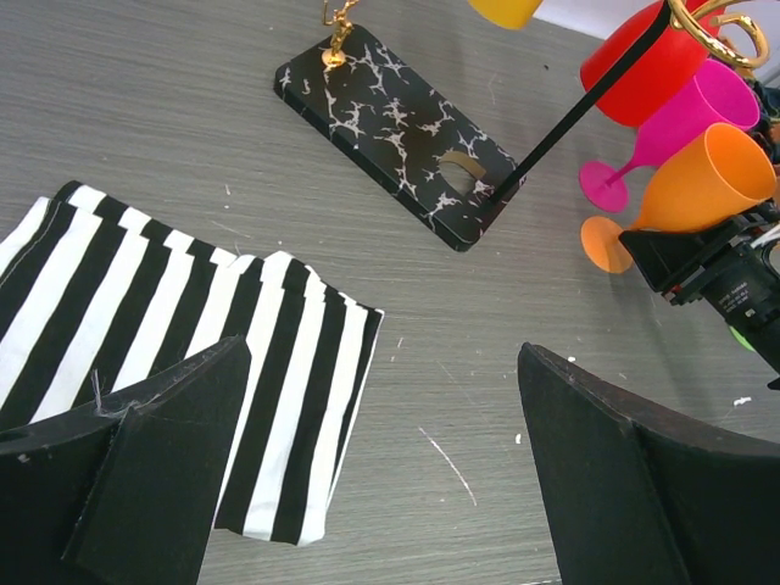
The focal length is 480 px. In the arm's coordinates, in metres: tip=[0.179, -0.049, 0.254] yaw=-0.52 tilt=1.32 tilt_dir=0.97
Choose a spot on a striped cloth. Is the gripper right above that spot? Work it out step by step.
Striped cloth: at (112, 295)
Where the gripper would land: (285, 440)
Error right in the image: about -0.137 m
Error up in the image: about 0.096 m
Image right, in the arm's axes = (cos(yaw), sin(yaw)) = (cos(-0.52), sin(-0.52)) = (0.868, -0.497)
Image up, in the arm's axes = (-sin(yaw), cos(yaw)) = (0.497, 0.868)
Move = error right * image right + error up * image up = -0.137 * (0.868, -0.497) + 0.096 * (0.497, 0.868) = (-0.071, 0.151) m
Goal = tip + move = (0.179, -0.049) + (-0.071, 0.151) = (0.108, 0.102) m
Distance to move = sqrt((-0.071)^2 + 0.151^2) = 0.167 m
Lined up (within 0.02 m)? 0.167 >= 0.02, so no
